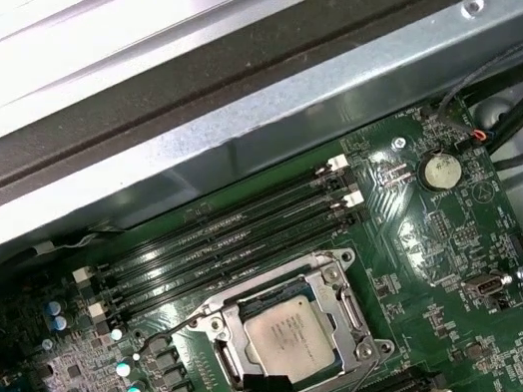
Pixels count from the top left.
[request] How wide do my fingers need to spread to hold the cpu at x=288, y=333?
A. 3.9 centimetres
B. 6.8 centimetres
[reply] A
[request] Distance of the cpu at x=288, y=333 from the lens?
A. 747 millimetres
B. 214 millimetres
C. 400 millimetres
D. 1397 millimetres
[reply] B
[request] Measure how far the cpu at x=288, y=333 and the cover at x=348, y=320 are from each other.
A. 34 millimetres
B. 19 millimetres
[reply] A
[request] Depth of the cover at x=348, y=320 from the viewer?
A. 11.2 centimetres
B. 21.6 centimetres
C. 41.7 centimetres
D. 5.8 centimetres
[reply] B
